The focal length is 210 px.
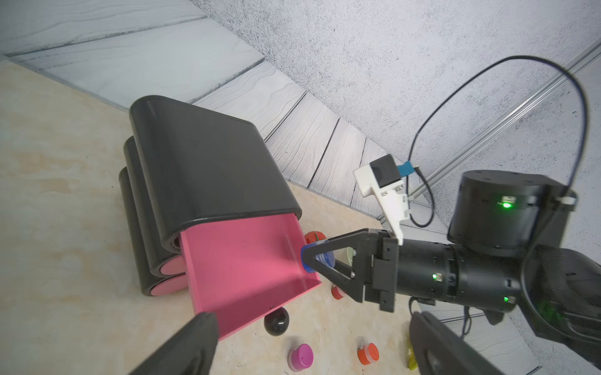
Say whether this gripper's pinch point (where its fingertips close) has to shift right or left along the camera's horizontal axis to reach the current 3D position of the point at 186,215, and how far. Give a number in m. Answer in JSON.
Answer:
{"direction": "left", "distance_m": 0.120}

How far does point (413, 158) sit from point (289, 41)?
574 mm

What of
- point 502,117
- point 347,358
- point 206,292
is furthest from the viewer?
point 502,117

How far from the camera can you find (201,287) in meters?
0.223

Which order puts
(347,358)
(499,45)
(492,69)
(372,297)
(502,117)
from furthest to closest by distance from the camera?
1. (502,117)
2. (492,69)
3. (499,45)
4. (347,358)
5. (372,297)

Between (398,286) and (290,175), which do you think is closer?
(398,286)

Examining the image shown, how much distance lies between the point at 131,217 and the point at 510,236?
0.429 meters

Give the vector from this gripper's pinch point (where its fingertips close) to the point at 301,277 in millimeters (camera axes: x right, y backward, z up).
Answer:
(-7, -215, -62)

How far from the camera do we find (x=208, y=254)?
9.62 inches

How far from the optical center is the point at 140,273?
27.2 centimetres

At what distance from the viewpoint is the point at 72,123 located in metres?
0.365

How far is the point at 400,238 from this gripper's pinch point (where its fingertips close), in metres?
0.141

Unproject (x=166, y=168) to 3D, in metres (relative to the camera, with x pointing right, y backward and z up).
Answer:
(-0.152, -0.229, 0.028)

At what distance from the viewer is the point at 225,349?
0.313 metres

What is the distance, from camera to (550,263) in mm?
165

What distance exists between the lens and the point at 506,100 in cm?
68.7

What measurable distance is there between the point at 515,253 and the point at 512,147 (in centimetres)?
74.3

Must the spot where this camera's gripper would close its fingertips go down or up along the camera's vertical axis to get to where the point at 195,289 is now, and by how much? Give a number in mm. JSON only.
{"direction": "down", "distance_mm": 32}

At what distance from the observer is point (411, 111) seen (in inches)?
25.42

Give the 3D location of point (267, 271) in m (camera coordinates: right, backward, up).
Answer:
(-0.052, -0.286, -0.096)

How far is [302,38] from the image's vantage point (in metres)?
0.456

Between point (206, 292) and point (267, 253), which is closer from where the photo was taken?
point (206, 292)

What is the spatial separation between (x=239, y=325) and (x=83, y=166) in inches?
14.07

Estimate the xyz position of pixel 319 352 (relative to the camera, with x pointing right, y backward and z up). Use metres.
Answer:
(0.025, -0.405, -0.283)

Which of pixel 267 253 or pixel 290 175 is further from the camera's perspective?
pixel 290 175

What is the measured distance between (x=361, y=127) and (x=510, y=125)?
50.6cm

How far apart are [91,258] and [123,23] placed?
37.7 cm
